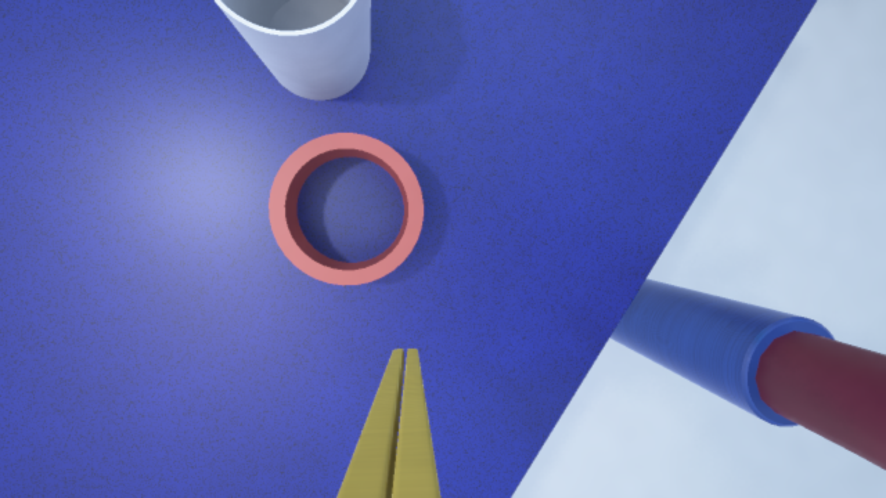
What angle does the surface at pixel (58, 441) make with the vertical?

approx. 90°

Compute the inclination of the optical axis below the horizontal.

approx. 81°

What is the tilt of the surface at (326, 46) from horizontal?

approx. 89°

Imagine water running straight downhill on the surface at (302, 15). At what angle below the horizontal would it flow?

approx. 0°

